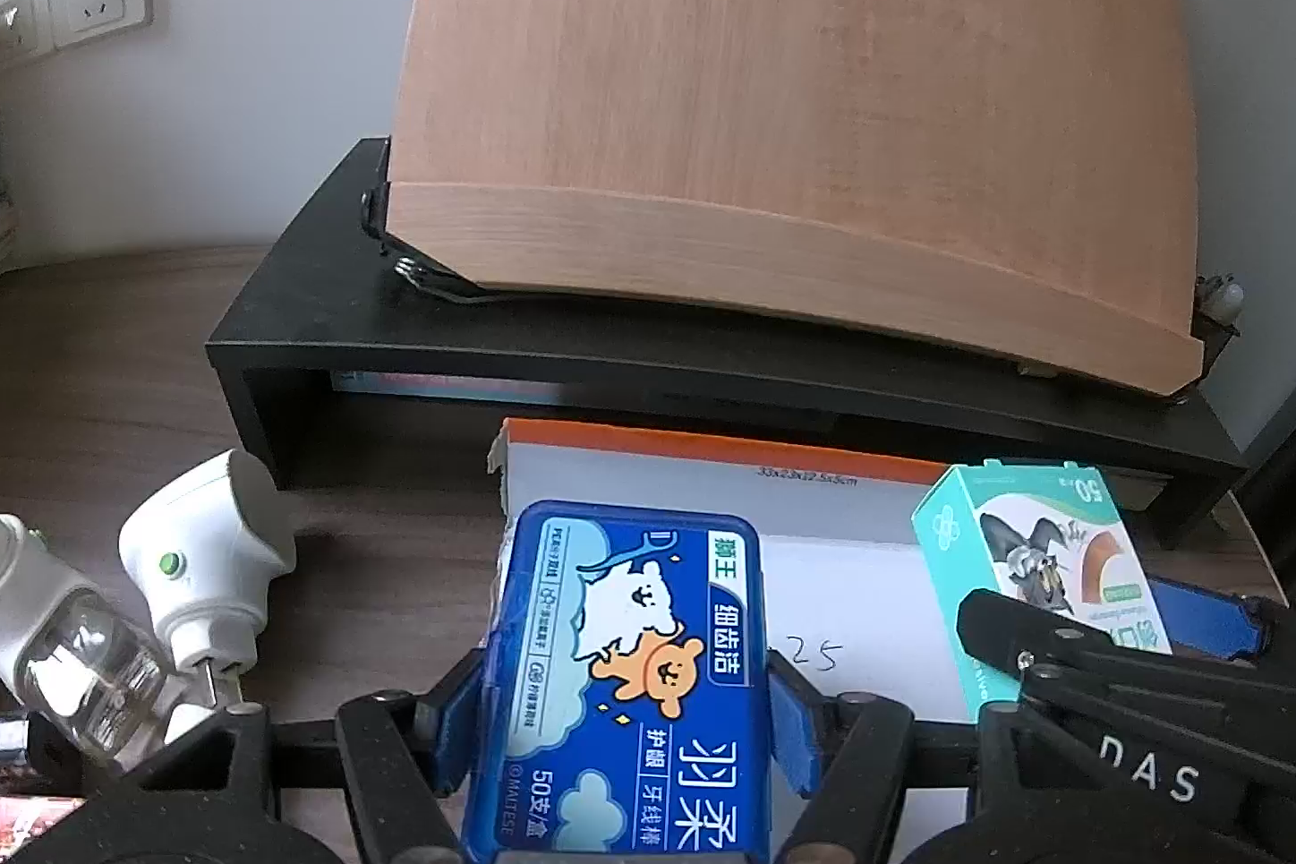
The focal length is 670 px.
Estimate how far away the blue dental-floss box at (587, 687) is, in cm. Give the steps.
Actual size ≈ 5.6 cm
Endpoints: (482, 686), (766, 689)
Size in pixels = √((766 - 482)² + (689 - 686)²) = 284 px
Depth = focal length · actual size / size in pixels = 670 · 5.6 / 284 = 13.2 cm
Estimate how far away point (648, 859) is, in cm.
6.2
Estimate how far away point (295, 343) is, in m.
0.193
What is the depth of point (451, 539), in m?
0.245
